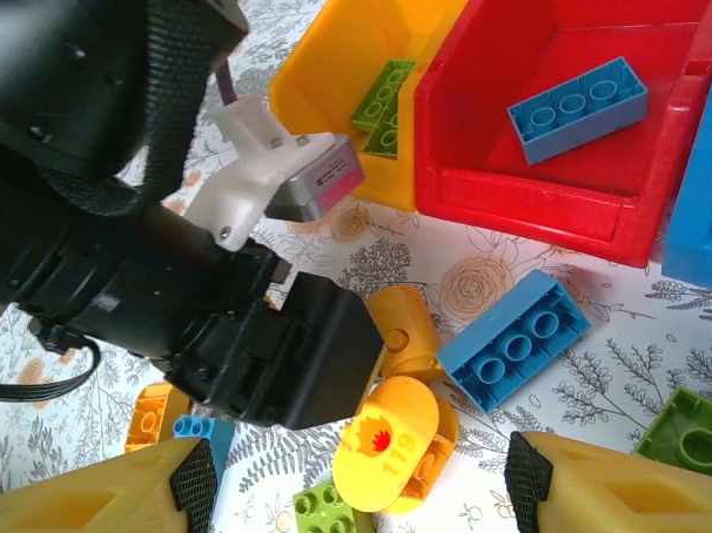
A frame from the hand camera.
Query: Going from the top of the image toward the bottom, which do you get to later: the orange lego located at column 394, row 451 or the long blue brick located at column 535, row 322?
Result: the orange lego
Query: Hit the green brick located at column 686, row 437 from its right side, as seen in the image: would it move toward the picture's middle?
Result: yes
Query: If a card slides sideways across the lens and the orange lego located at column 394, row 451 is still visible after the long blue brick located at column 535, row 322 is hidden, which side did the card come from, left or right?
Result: right
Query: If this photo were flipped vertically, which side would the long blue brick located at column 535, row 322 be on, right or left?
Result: right
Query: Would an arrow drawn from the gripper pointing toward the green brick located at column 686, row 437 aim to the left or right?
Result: right
